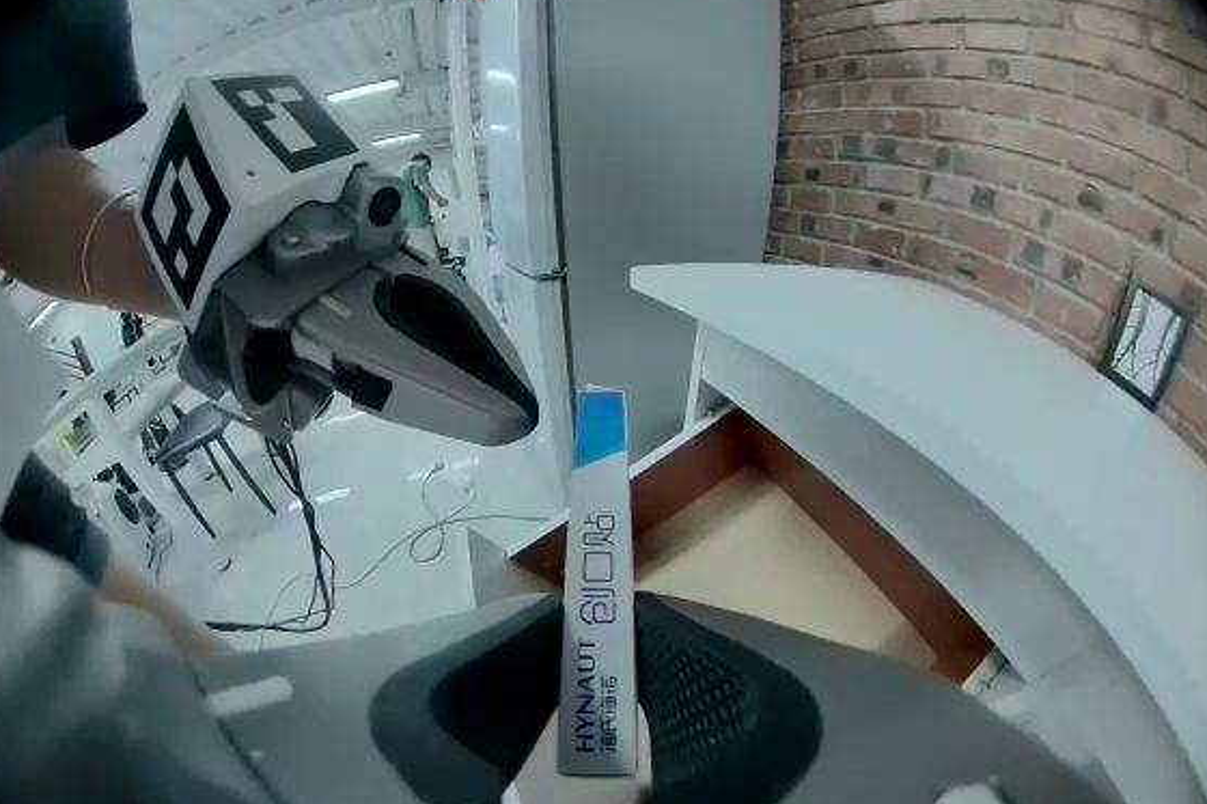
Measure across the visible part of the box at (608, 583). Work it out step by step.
Physical span ≈ 2.3 cm
Endpoints: (565, 582), (632, 584)
Span in the image = √((632 − 565)² + (584 − 582)²) = 67 px
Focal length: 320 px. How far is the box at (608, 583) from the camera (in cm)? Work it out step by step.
Depth = focal length × physical span ÷ span in the image = 320 × 2.3 ÷ 67 = 11.0 cm
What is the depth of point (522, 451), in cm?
120.1
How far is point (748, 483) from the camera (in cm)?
35.2
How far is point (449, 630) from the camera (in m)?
0.070
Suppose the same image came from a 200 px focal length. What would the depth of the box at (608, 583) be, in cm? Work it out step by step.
Depth = focal length × physical span ÷ span in the image = 200 × 2.3 ÷ 67 = 6.9 cm
